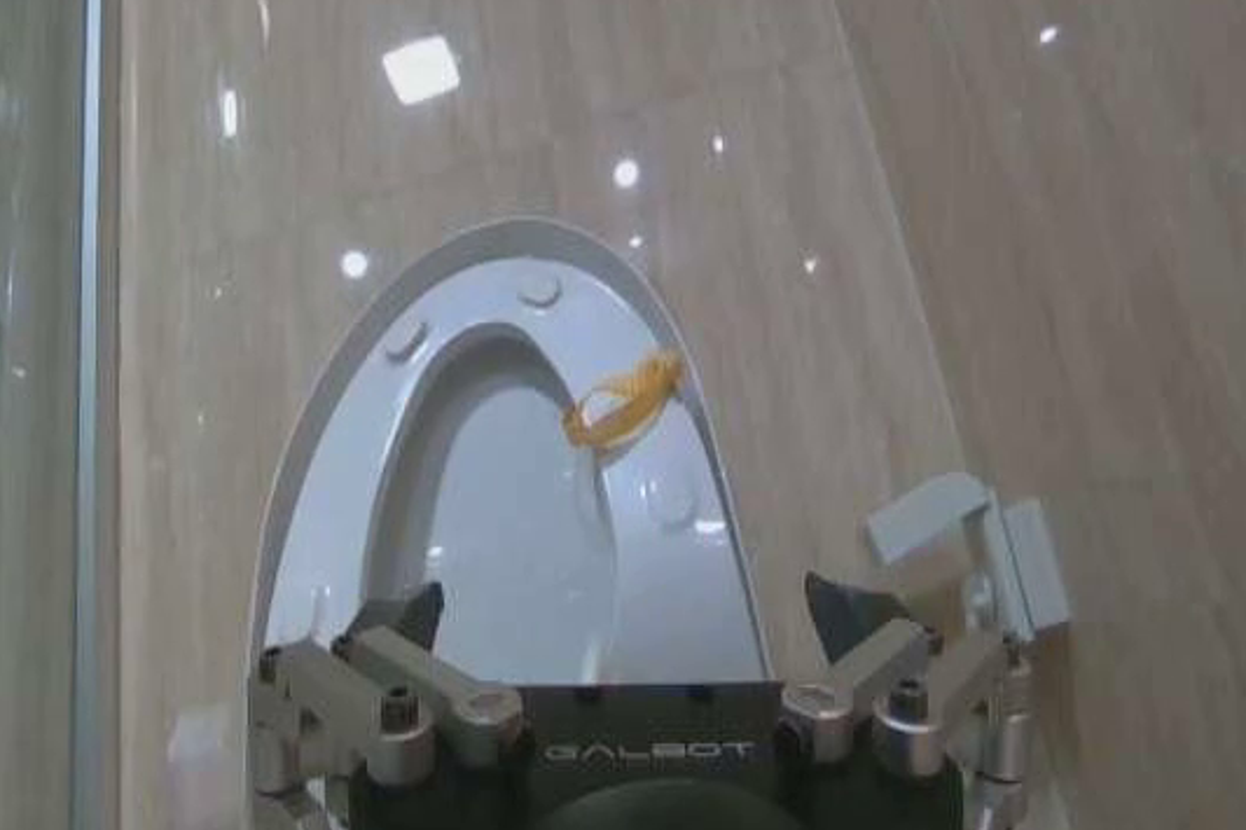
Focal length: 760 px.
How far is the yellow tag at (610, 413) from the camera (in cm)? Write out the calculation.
Real size ≈ 9.4 cm
Edge pixels: (568, 438), (681, 373)
Apparent size = √((681 - 568)² + (438 - 373)²) = 130 px
Depth = focal length · real size / apparent size = 760 · 9.4 / 130 = 55.0 cm
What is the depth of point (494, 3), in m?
1.106
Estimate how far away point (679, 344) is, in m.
0.588
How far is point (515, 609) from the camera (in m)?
0.610
